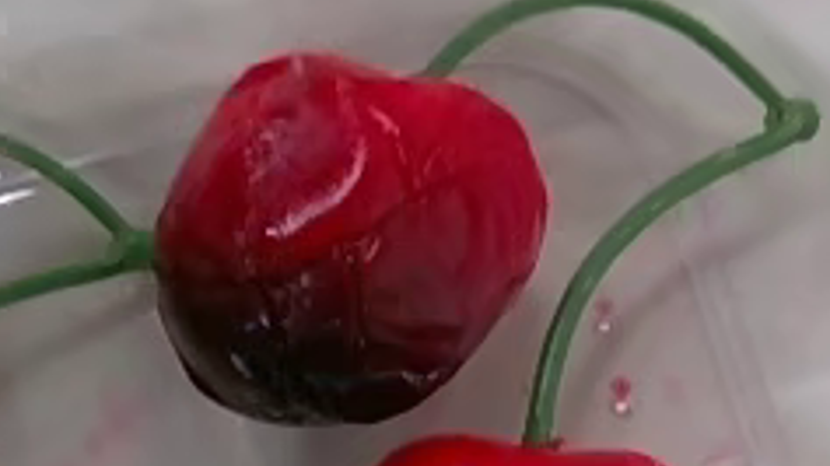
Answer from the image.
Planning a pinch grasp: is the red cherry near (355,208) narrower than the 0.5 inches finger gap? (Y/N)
N

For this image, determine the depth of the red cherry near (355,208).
It's 4.3 inches away.

